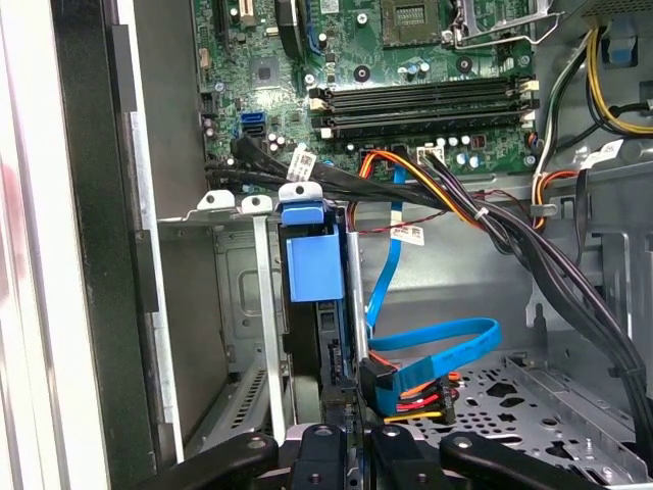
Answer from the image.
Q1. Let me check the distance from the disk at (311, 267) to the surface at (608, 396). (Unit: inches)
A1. 8.3 inches

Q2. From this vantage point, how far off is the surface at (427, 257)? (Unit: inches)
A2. 12.7 inches

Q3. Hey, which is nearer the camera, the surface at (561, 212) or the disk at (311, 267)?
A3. the disk at (311, 267)

